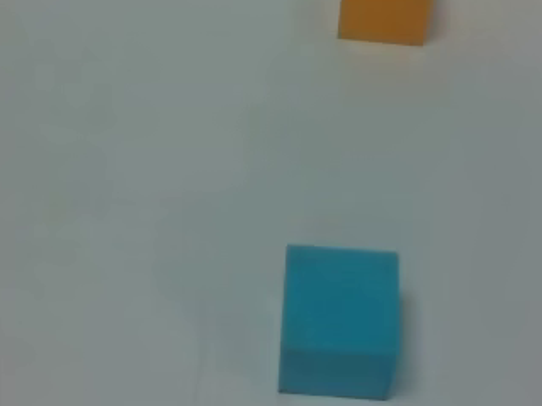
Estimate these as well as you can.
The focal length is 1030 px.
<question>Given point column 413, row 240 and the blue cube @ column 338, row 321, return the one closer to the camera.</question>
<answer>blue cube @ column 338, row 321</answer>
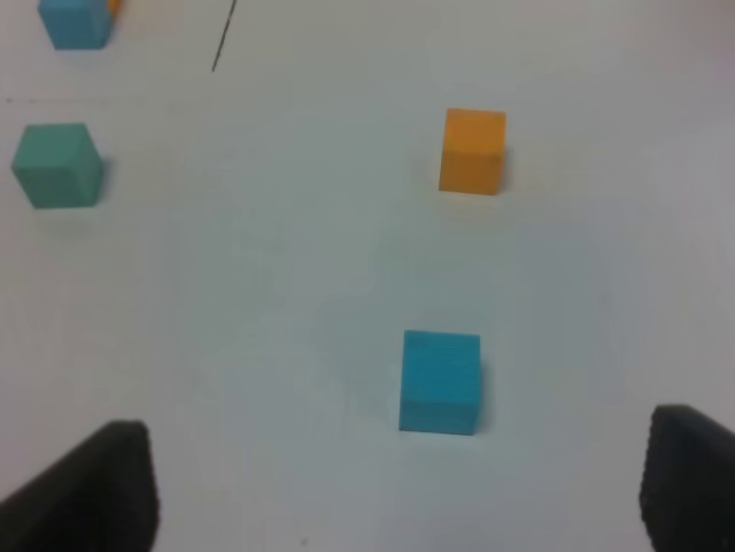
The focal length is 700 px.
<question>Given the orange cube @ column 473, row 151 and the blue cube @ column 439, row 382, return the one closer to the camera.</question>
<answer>blue cube</answer>
